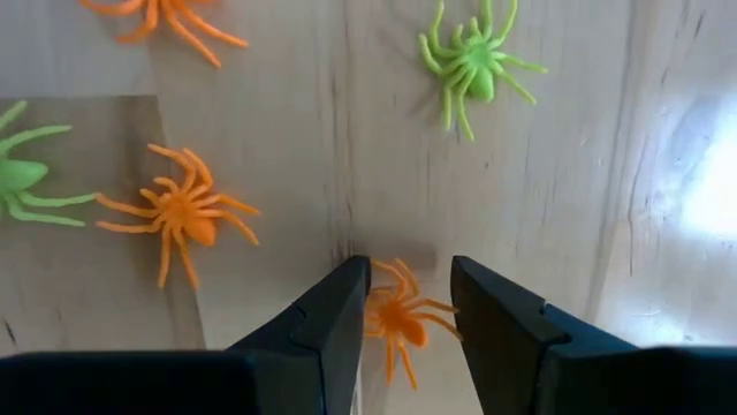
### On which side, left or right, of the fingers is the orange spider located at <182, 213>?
Left

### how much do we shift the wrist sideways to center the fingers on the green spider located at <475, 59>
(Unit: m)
0.013 metres to the right

